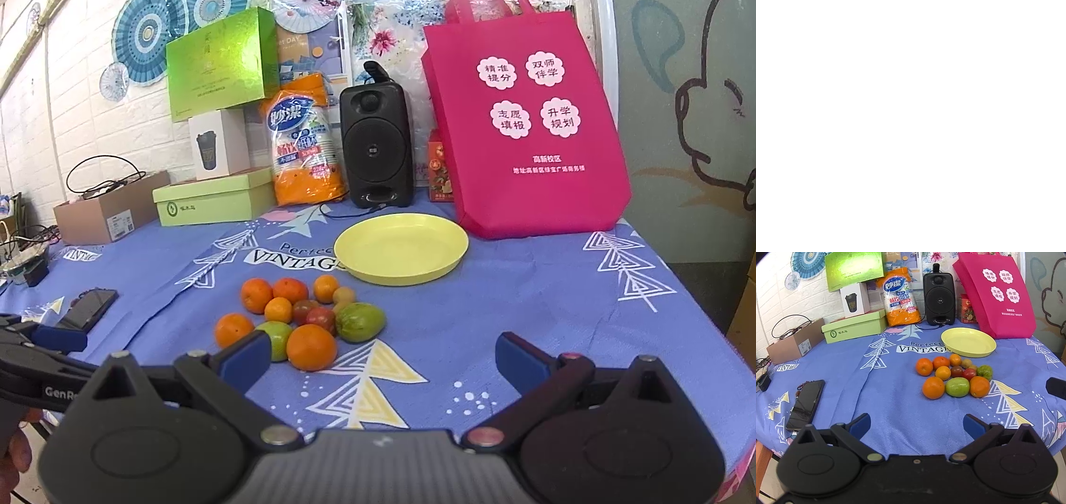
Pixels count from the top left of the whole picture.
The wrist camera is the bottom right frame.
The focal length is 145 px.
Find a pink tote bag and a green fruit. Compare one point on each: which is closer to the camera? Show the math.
Pink tote bag: pixel (998, 296), depth ≈ 43.9 cm
Green fruit: pixel (957, 387), depth ≈ 26.1 cm
Depths: 26.1 < 43.9
Answer: green fruit
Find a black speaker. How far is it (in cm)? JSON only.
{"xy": [939, 298], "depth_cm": 50.7}
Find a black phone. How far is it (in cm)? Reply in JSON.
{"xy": [806, 404], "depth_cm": 27.2}
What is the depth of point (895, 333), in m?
0.55
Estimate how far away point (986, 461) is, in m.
0.05
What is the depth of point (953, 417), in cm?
23.5
